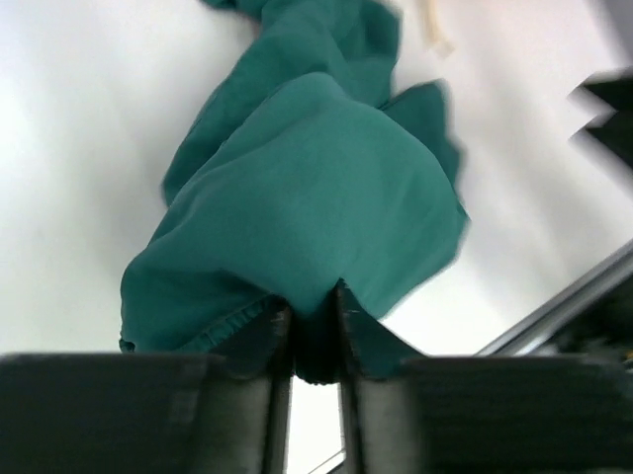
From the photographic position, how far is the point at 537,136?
1.682ft

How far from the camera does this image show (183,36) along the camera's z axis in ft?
1.290

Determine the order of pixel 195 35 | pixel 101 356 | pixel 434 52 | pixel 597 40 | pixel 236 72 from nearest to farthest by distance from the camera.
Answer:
pixel 101 356
pixel 236 72
pixel 195 35
pixel 434 52
pixel 597 40

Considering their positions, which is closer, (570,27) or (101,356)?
(101,356)

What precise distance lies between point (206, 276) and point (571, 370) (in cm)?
11.8

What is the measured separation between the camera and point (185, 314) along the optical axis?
0.139 meters

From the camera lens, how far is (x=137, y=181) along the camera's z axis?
0.367m

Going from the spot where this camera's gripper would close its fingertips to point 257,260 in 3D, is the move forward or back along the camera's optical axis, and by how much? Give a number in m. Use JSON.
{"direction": "back", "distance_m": 0.022}

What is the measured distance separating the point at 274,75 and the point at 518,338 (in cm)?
41.3

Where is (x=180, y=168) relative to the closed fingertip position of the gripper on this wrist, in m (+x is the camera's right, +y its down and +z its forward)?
(-0.116, -0.076, 0.185)

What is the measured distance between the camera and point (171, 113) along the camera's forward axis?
0.382 metres

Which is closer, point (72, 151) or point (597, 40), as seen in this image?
point (72, 151)

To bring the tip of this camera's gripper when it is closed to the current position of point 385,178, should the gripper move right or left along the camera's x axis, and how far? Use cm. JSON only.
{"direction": "right", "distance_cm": 3.0}

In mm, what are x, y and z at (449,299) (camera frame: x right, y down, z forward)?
(154, 75, 451)

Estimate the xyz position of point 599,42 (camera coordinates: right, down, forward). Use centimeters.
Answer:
(41.7, -28.4, 56.8)

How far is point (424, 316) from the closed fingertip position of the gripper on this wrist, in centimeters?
32.4

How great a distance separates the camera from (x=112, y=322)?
349mm

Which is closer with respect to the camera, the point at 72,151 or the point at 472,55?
the point at 72,151

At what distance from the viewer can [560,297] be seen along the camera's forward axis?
497mm

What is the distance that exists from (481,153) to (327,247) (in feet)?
1.369

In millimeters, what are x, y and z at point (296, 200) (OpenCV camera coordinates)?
(-7, -12, 133)

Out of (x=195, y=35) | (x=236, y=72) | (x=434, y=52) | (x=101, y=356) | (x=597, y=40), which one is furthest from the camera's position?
(x=597, y=40)

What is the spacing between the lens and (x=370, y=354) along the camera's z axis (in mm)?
78

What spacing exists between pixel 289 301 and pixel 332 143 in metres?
0.063

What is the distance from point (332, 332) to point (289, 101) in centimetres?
9.8

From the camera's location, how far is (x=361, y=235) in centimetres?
14.9

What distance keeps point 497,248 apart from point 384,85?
24.1cm
